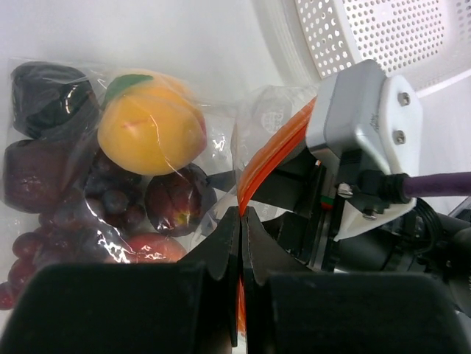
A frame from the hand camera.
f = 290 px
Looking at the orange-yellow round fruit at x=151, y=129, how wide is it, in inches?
3.0
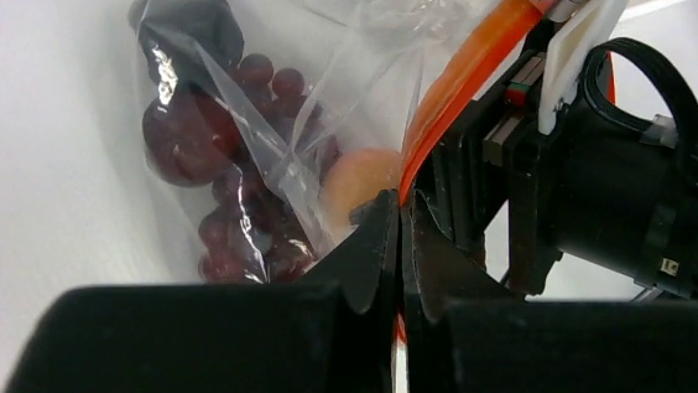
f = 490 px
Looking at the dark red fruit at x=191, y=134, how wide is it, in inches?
2.2
